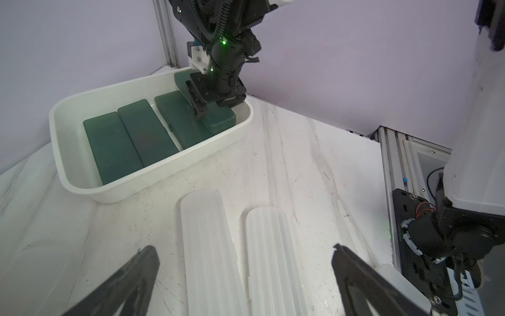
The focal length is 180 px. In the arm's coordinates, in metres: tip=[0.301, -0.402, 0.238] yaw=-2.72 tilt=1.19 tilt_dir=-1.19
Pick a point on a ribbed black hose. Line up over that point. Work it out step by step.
Ribbed black hose: pixel (223, 17)
Spot straight below the gripper: (235, 297)
Error right in the picture ≈ -0.037 m
Error up in the picture ≈ 0.260 m
Picture right, in the arm's axes = (cos(yaw), sin(yaw)) = (cos(-2.72), sin(-2.72)) = (-0.912, -0.409)
Picture up, in the arm's axes = (-sin(yaw), cos(yaw)) = (0.409, -0.912)
Move = error right · picture right + error up · picture up = -0.037 · (-0.912, -0.409) + 0.260 · (0.409, -0.912) = (0.140, -0.222) m
Goal = tip + move = (0.301, -0.402) + (0.140, -0.222) = (0.441, -0.624) m
Distance to move = √(0.140² + (-0.222)²) = 0.262 m
Already lined up (within 0.02 m)? 0.262 ≥ 0.02, so no
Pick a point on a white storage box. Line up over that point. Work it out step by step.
White storage box: pixel (152, 170)
Spot straight below the gripper: (235, 297)
Error right in the picture ≈ -0.147 m
Error up in the picture ≈ 0.154 m
Picture right, in the arm's axes = (cos(yaw), sin(yaw)) = (cos(-2.72), sin(-2.72)) = (-0.912, -0.409)
Picture up, in the arm's axes = (-sin(yaw), cos(yaw)) = (0.409, -0.912)
Move = error right · picture right + error up · picture up = -0.147 · (-0.912, -0.409) + 0.154 · (0.409, -0.912) = (0.197, -0.080) m
Goal = tip + move = (0.301, -0.402) + (0.197, -0.080) = (0.498, -0.482) m
Distance to move = √(0.197² + (-0.080)²) = 0.213 m
Already lined up (within 0.02 m)? 0.213 ≥ 0.02, so no
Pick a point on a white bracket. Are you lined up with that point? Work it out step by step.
White bracket: pixel (198, 59)
Spot straight below the gripper: (235, 297)
Error right in the picture ≈ -0.100 m
Error up in the picture ≈ 0.359 m
Picture right, in the arm's axes = (cos(yaw), sin(yaw)) = (cos(-2.72), sin(-2.72)) = (-0.912, -0.409)
Picture up, in the arm's axes = (-sin(yaw), cos(yaw)) = (0.409, -0.912)
Move = error right · picture right + error up · picture up = -0.100 · (-0.912, -0.409) + 0.359 · (0.409, -0.912) = (0.238, -0.287) m
Goal = tip + move = (0.301, -0.402) + (0.238, -0.287) = (0.539, -0.689) m
Distance to move = √(0.238² + (-0.287)²) = 0.373 m
Lined up (within 0.02 m)? 0.373 ≥ 0.02, so no
